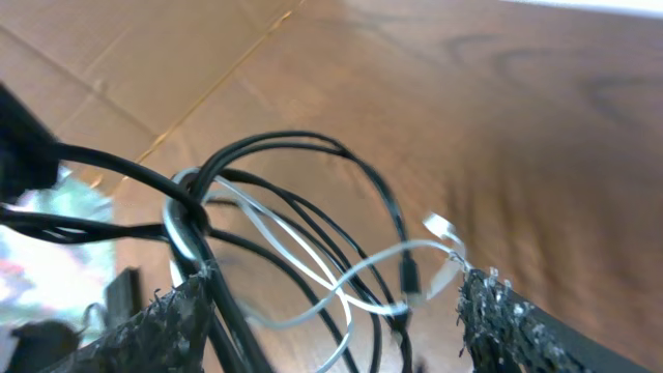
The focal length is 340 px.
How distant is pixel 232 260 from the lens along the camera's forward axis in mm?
497

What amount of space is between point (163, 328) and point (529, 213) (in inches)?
13.00

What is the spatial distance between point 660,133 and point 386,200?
0.256 metres

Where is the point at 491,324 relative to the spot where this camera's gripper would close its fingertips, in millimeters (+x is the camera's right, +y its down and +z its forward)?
(36, -4, -22)

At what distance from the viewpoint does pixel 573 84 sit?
357 millimetres

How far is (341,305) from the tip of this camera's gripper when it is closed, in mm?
291

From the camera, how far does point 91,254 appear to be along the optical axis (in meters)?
0.962

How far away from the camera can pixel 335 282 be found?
15.23 inches

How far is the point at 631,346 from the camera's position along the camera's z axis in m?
0.235

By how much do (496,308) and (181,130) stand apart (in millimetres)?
884

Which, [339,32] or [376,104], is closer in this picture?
[376,104]

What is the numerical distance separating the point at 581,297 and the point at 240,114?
0.643 m

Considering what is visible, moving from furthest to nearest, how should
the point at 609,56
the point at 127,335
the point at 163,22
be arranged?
the point at 163,22 > the point at 609,56 > the point at 127,335

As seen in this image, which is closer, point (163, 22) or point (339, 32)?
point (339, 32)

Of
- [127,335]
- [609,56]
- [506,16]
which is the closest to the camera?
[127,335]

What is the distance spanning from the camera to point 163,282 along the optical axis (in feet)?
1.838

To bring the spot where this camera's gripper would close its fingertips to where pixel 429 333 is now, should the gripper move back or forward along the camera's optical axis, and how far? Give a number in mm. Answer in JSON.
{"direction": "forward", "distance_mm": 212}

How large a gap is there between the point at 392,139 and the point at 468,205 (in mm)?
146

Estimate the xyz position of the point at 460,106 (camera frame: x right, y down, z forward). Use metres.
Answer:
(0.166, -0.099, 0.421)

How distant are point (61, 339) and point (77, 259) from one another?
2.192 ft

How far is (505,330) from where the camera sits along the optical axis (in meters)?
0.070

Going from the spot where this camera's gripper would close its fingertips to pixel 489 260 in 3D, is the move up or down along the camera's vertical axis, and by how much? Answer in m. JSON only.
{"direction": "down", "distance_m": 0.036}

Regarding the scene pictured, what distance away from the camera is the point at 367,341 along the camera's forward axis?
33.3cm

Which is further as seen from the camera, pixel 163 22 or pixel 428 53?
pixel 163 22

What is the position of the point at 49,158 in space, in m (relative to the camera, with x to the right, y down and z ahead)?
(-0.079, -0.008, 0.095)

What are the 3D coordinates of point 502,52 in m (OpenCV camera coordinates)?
(0.225, -0.171, 0.430)

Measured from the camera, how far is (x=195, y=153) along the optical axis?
2.408ft
